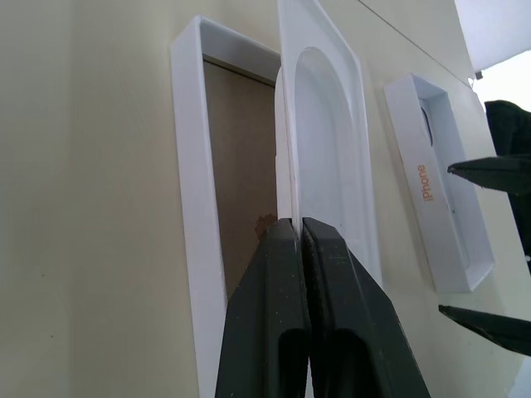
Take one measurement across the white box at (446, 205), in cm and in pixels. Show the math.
Physical size ≈ 18.9 cm
Opposite edges: (412, 74), (469, 291)
Size in pixels = √((469 − 412)² + (291 − 74)²) = 224 px
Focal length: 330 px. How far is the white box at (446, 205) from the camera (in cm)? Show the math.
Distance from the camera = focal length × physical size / size in pixels = 330 × 18.9 / 224 = 27.8 cm
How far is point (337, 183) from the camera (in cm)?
17.3
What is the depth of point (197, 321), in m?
0.119
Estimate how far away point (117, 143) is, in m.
0.118
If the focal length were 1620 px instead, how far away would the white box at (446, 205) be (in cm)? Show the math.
Distance from the camera = focal length × physical size / size in pixels = 1620 × 18.9 / 224 = 136.7 cm
